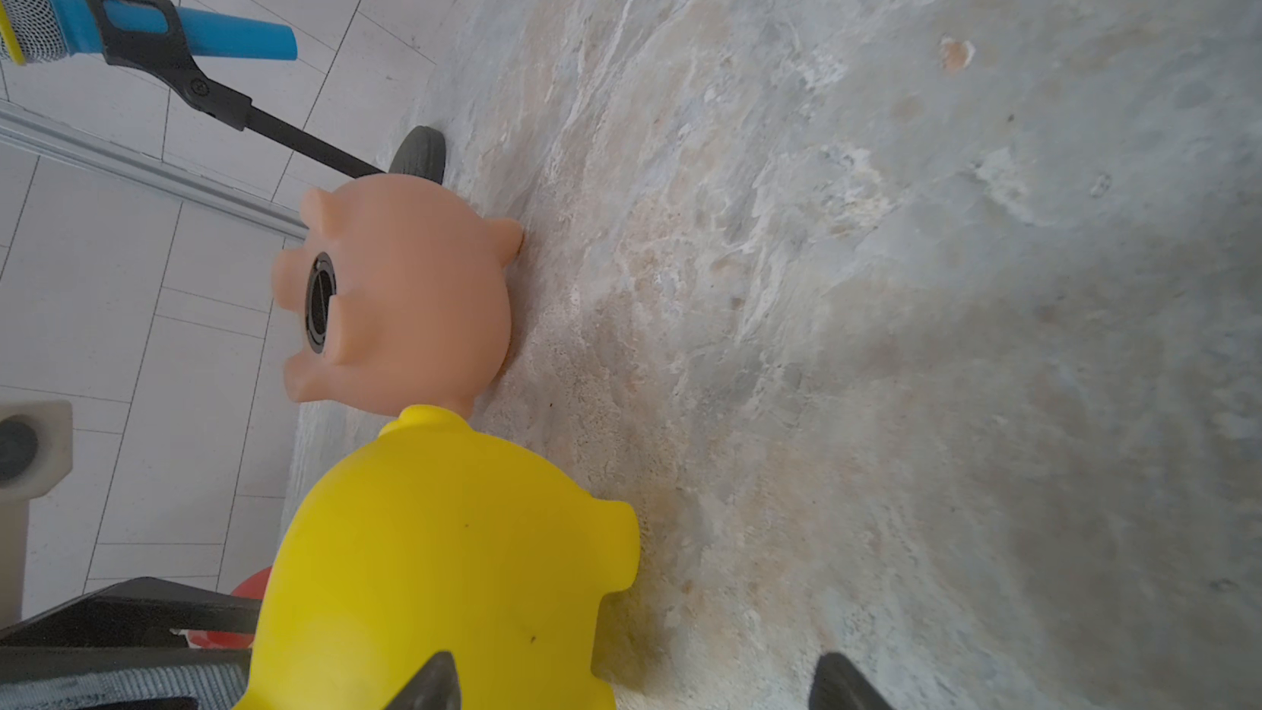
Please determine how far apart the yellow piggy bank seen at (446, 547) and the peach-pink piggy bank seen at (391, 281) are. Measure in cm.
13.3 cm
